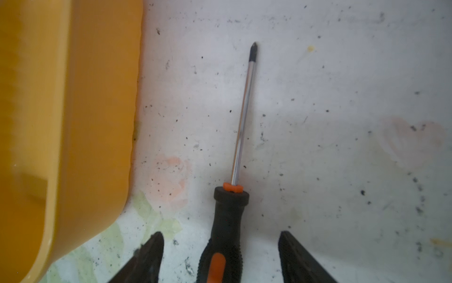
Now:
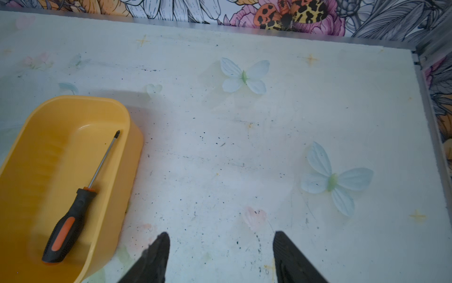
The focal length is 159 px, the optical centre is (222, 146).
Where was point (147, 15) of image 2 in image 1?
out of view
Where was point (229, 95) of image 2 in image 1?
out of view
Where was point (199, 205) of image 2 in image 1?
[270, 119]
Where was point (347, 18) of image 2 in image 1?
out of view
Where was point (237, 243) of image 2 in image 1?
[363, 193]
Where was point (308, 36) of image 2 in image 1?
out of view
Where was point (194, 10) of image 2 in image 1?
out of view
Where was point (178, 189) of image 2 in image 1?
[223, 91]
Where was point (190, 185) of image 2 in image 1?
[248, 82]
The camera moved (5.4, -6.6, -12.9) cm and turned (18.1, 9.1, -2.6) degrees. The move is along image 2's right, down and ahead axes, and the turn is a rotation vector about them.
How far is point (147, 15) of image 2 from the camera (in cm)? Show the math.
Same point in image 1: out of view, so can't triangulate
Depth: about 41.2 cm
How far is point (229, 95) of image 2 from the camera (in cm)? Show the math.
Same point in image 1: out of view, so can't triangulate
Depth: about 31.1 cm
